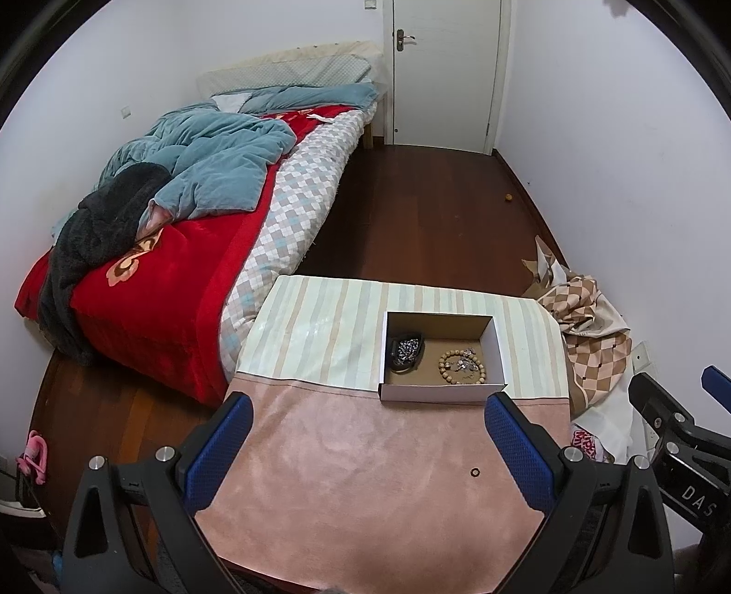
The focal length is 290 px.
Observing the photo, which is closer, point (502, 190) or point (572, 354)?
point (572, 354)

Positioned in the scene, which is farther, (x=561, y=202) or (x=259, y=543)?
(x=561, y=202)

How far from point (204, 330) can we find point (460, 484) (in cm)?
48.9

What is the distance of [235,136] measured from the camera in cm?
81.9

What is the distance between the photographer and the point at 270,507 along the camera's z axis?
0.296 m

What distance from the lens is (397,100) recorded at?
182.3 centimetres

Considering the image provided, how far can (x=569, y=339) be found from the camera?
743mm

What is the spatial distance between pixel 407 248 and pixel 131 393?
1.365m

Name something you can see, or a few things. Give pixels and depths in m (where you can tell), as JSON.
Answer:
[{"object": "wooden bead bracelet", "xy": [442, 365]}, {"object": "open white cardboard box", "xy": [441, 393], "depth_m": 0.365}, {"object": "striped cover", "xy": [318, 321], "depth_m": 0.496}, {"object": "pink cloth", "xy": [346, 483], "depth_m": 0.324}, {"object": "small dark ring", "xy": [475, 472]}]

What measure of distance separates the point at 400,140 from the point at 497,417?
245.6 centimetres

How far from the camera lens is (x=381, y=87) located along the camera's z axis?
1.642 meters

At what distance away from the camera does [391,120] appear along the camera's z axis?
1.977m

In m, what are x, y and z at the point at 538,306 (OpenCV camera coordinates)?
(0.353, 0.015, 0.502)

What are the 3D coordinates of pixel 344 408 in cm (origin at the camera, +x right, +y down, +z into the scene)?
(-3.1, 16.5, 39.6)

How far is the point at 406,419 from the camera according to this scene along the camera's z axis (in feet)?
1.257

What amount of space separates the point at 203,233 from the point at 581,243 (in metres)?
1.407

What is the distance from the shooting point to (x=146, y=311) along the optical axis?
467 mm

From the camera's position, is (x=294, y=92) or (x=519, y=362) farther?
(x=294, y=92)
